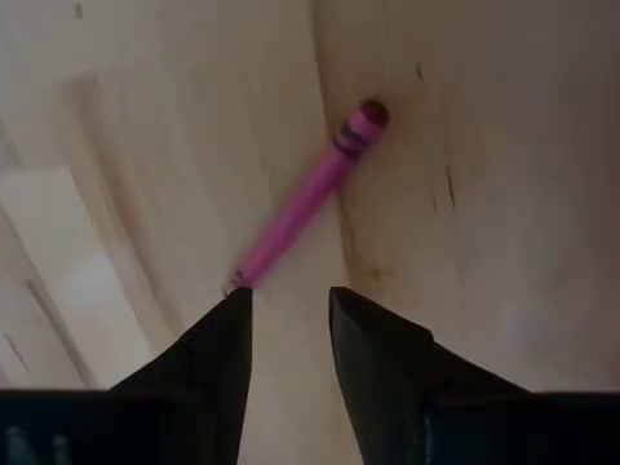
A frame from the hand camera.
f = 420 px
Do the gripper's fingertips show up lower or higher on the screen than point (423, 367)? higher
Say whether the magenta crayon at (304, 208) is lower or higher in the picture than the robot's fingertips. higher
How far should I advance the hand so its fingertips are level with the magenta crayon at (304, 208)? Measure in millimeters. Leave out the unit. 24
